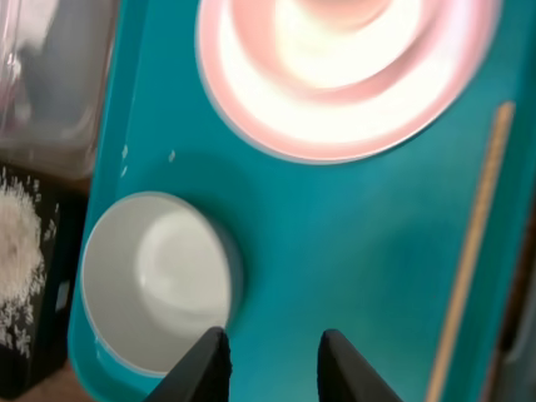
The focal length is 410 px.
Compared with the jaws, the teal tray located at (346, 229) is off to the right.
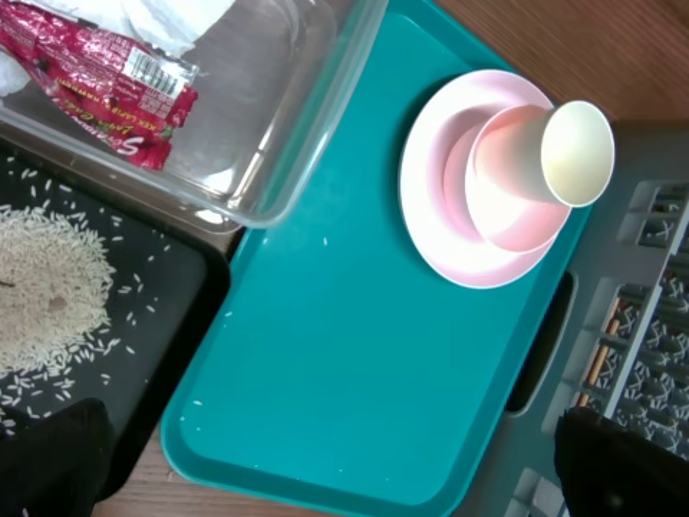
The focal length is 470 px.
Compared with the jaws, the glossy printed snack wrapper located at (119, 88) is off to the left.
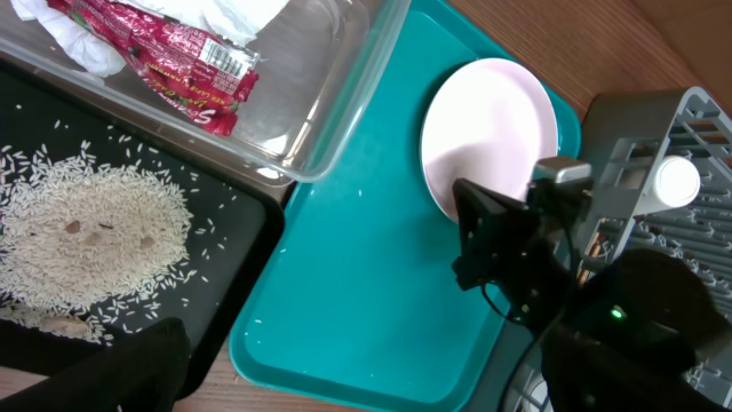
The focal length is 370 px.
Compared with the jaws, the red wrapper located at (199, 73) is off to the left.
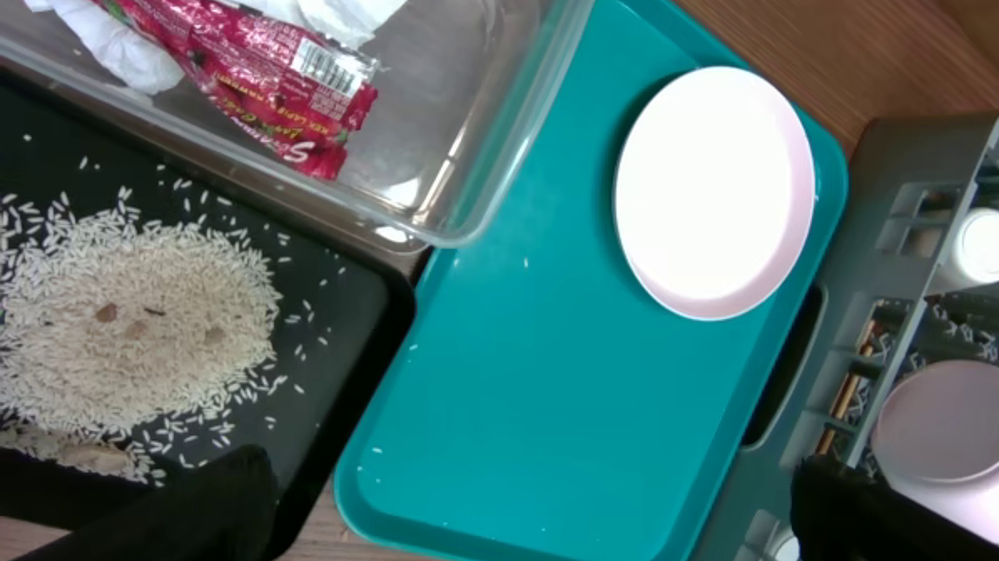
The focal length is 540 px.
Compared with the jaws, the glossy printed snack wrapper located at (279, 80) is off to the left.
